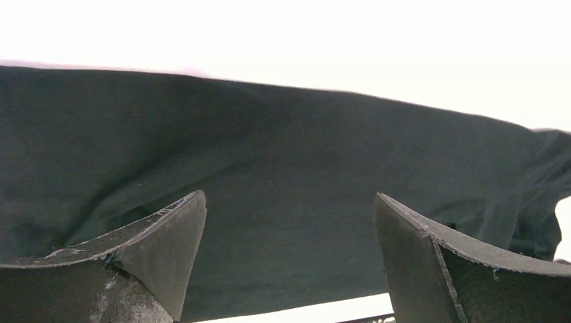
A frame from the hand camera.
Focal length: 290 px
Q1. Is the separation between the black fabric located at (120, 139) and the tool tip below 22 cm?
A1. Yes

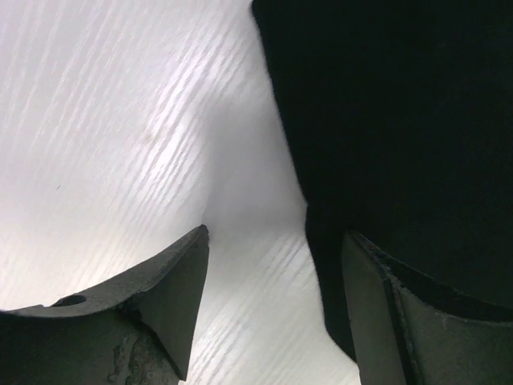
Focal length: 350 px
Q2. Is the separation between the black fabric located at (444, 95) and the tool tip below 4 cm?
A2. No

